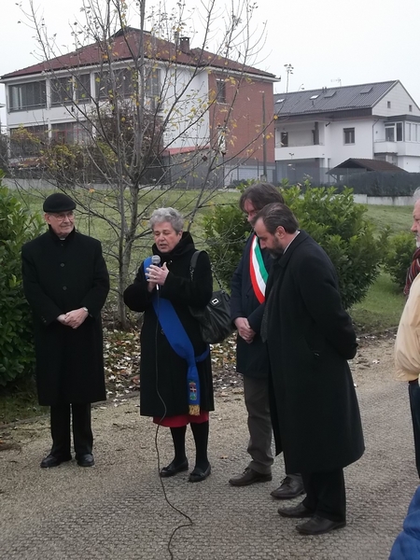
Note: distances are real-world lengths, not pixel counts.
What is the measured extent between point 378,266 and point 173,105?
16.9 ft

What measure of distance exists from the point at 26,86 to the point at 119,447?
2014 centimetres

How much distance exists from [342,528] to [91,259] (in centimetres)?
288

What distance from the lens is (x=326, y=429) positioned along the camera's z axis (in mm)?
4668

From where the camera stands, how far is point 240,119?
424 inches

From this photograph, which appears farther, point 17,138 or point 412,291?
point 17,138

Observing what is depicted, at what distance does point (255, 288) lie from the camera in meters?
5.61

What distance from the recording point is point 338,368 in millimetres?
4703

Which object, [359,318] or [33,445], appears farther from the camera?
[359,318]

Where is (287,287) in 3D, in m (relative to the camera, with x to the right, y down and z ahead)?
(0.47, 0.05, 4.75)

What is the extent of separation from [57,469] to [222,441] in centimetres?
149

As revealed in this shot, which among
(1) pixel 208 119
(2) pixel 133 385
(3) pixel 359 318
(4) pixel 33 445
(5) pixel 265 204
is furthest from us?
(3) pixel 359 318

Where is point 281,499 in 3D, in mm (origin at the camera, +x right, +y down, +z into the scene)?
(485, 1495, 5352)

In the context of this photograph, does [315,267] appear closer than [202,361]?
Yes

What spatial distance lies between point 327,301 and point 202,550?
161cm

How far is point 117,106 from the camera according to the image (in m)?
9.52

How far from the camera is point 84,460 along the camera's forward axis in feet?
20.2

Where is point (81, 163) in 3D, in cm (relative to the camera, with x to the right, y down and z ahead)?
(-171, -155, 1047)

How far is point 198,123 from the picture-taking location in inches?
404

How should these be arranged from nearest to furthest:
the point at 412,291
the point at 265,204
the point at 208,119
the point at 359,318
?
the point at 412,291
the point at 265,204
the point at 208,119
the point at 359,318

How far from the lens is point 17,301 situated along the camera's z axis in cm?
718

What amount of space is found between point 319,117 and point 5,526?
66.1 m

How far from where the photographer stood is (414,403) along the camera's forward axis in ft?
14.3
